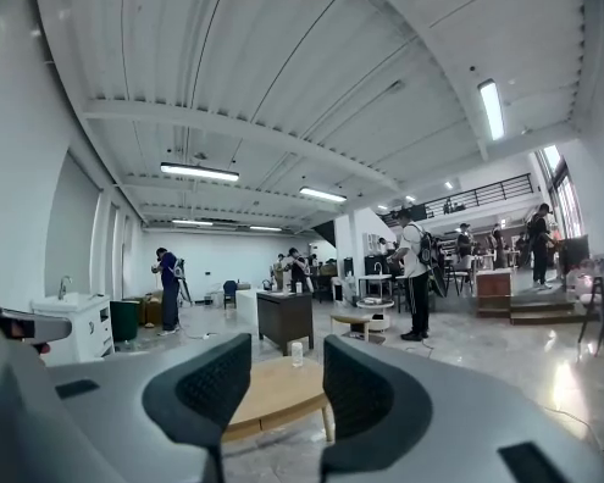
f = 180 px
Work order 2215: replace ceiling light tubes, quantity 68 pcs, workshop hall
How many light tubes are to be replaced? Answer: 68 pcs
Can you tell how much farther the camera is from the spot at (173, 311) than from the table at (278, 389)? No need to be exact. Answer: I'd say 1.9 meters.
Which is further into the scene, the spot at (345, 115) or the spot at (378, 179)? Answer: The spot at (378, 179) is farther.
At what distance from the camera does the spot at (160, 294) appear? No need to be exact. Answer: Around 3.4 meters.
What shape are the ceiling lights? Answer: The ceiling lights are long and rectangular.
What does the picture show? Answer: A wide-angle view from a gripper shows a large white room where several people stand among tables, cabinets and chairs.
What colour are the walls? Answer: The walls are white.
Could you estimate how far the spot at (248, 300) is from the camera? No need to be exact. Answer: That's 3.7 meters.
